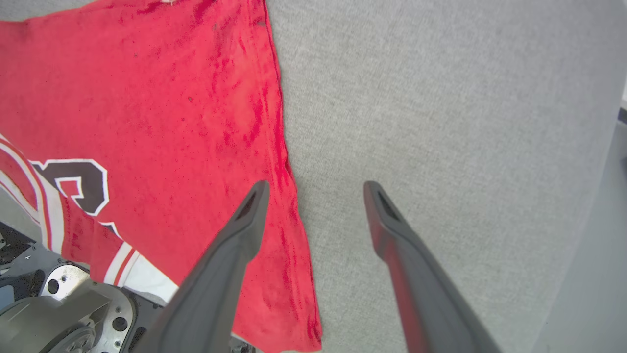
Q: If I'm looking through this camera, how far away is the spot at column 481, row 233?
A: roughly 212 millimeters
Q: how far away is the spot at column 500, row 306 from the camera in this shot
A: roughly 215 millimeters
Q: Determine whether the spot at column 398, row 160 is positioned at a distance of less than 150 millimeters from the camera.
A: no
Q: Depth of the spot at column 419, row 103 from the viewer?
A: roughly 210 millimeters
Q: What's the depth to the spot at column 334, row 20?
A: roughly 205 millimeters
